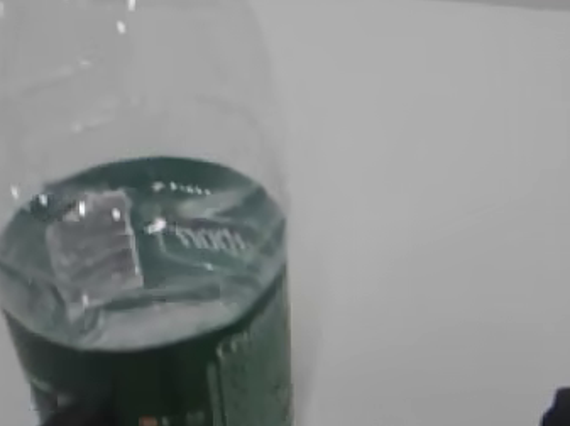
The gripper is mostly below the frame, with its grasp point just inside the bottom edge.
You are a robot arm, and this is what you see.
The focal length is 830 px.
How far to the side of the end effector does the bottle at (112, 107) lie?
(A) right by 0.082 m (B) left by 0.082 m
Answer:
B
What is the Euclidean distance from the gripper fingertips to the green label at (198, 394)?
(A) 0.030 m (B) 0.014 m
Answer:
A
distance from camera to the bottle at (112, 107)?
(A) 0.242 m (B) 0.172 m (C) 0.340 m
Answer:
C
